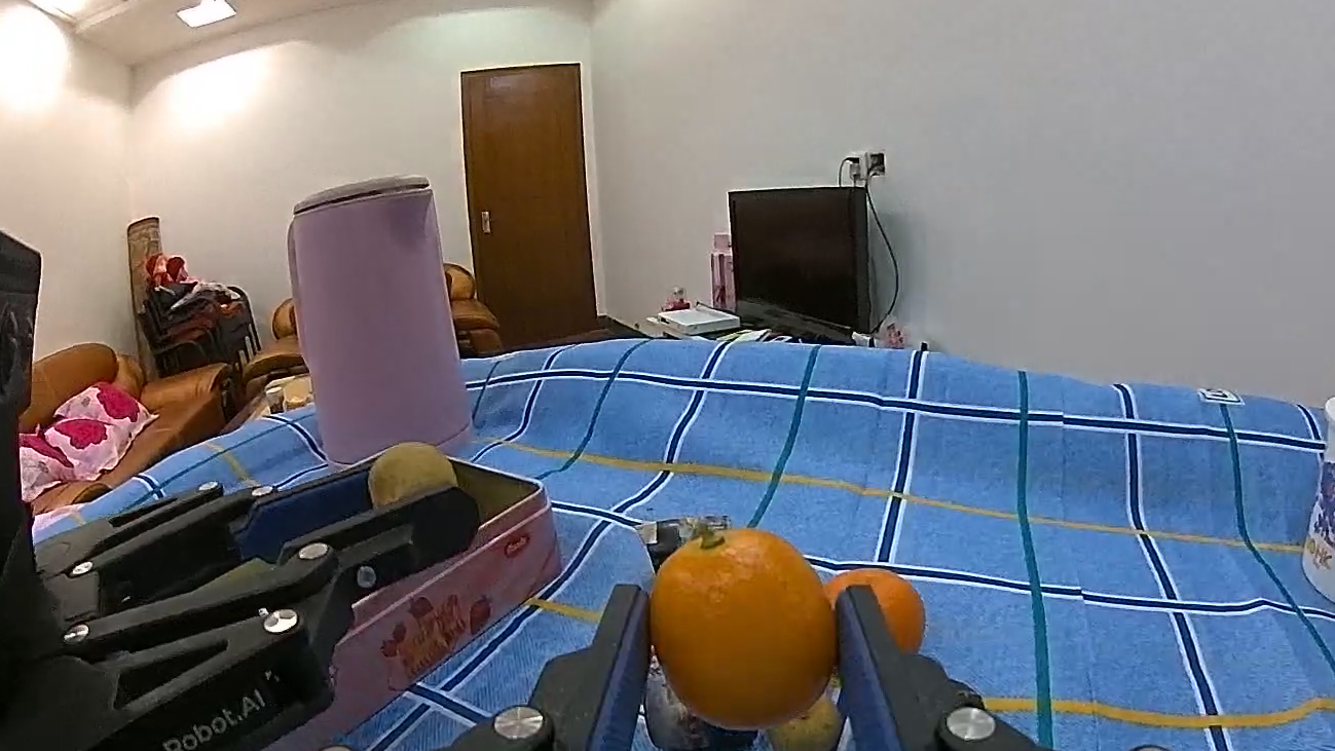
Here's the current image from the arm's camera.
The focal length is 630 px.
### Suppose the picture is rotated 270 degrees clockwise. Is the blue plaid cloth at (x=1099, y=547) then in the bottom or top half? Return JSON.
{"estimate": "top"}

### Suppose two grippers wait at opposite side edges of the image. Which one, left or right, has the shorter reach to the blue plaid cloth at (x=1099, y=547)? Return JSON.
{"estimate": "right"}

